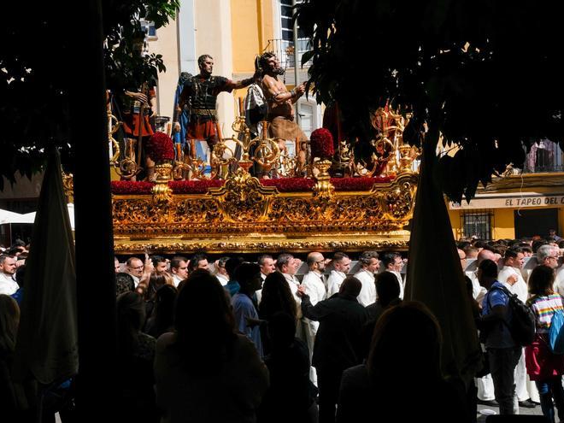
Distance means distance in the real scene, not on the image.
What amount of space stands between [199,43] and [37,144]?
2357 cm

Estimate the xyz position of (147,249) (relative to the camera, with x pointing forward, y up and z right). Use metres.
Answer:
(16.01, -0.64, -2.28)

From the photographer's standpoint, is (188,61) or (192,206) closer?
(192,206)

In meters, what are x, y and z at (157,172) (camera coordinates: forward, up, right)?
(16.20, 0.67, -2.13)

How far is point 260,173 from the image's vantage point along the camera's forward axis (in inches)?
658

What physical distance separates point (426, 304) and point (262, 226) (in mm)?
10281

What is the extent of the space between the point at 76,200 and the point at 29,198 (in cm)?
2848

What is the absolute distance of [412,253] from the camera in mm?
5790

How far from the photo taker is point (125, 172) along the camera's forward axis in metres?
17.1

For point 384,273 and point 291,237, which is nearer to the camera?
point 384,273

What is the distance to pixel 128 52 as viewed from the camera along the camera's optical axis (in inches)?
306

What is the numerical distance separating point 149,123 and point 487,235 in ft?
49.7

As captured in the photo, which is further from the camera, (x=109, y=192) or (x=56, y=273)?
(x=56, y=273)

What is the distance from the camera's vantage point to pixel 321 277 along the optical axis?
12.4 m

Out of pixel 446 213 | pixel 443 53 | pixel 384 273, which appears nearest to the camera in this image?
pixel 443 53

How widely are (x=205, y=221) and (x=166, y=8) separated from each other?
5.67m

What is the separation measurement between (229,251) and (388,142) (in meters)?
3.24

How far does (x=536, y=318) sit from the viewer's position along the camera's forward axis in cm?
845

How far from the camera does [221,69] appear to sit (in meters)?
29.1

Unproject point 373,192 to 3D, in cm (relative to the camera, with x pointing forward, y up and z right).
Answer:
(1556, 31, 150)

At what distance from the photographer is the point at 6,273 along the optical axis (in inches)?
456

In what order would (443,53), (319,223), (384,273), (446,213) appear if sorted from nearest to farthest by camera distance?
1. (443,53)
2. (446,213)
3. (384,273)
4. (319,223)

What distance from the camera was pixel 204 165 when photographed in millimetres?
17861
